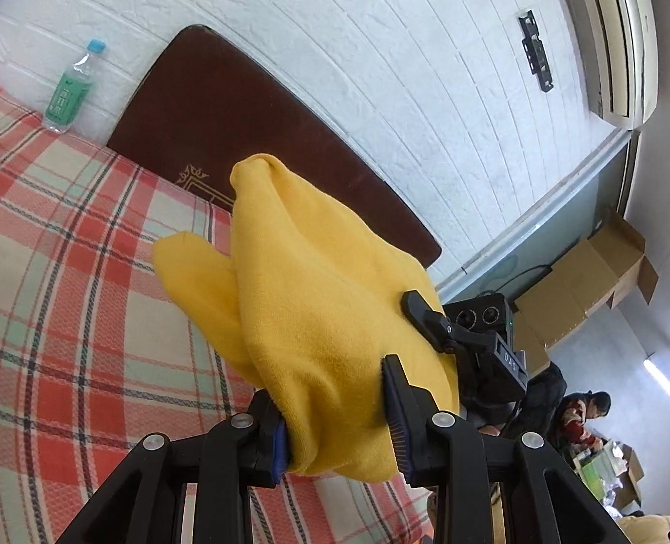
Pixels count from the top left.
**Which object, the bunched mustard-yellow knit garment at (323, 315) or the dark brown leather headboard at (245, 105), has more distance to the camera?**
the dark brown leather headboard

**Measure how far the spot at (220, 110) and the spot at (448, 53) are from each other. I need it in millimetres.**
443 mm

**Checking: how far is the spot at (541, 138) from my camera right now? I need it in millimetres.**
675 mm

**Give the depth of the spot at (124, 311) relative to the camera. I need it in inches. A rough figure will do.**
10 in

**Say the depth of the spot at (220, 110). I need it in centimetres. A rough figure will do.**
41 cm

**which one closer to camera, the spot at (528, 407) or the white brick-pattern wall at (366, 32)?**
the white brick-pattern wall at (366, 32)

